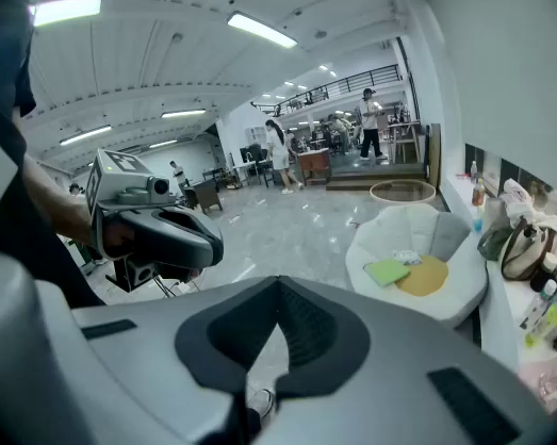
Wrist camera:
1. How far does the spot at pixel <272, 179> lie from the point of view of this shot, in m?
4.774 meters
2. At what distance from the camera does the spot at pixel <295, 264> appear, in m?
1.534 meters
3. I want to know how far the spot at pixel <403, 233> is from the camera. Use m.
0.995 meters
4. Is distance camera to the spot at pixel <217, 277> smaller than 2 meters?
yes
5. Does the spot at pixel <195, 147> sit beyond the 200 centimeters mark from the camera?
yes
